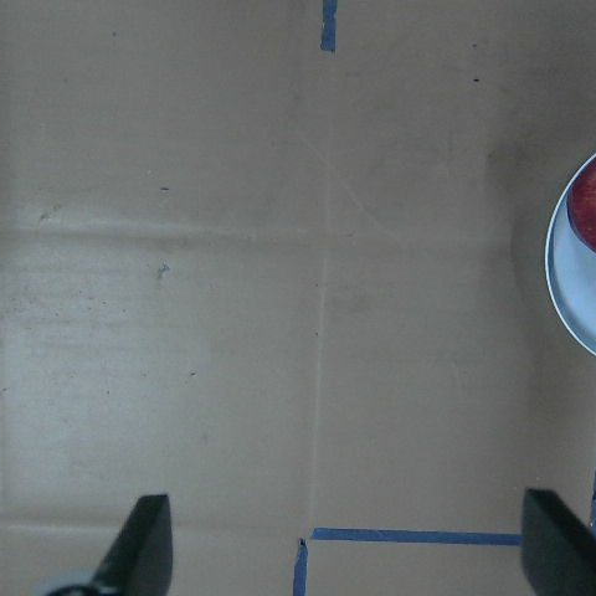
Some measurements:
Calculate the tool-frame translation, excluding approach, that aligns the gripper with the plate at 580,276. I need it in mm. 194mm to the right / 47mm up
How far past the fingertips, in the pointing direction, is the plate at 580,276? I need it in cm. 27.7cm
